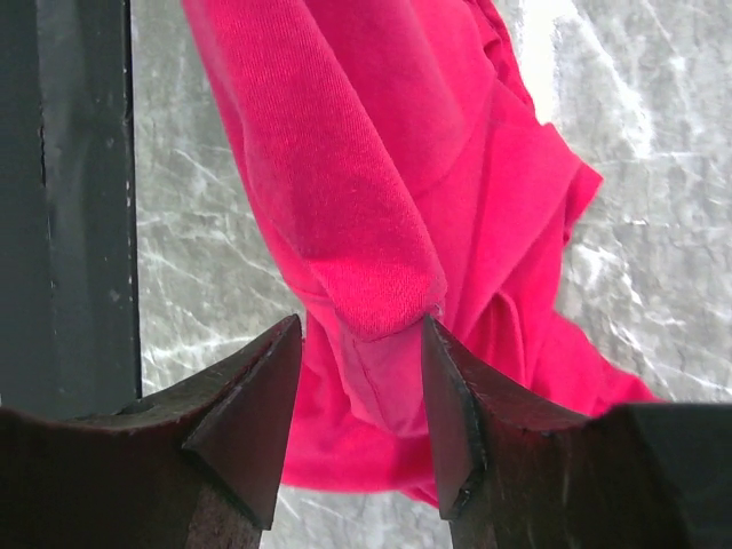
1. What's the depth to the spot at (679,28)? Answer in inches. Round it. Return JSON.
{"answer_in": 9}
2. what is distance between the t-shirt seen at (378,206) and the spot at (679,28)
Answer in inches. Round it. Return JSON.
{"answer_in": 8}
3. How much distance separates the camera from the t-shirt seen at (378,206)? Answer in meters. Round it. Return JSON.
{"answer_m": 0.13}
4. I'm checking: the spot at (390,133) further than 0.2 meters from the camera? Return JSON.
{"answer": false}
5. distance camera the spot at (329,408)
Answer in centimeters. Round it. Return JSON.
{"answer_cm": 22}
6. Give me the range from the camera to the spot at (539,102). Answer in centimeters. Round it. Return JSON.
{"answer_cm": 24}
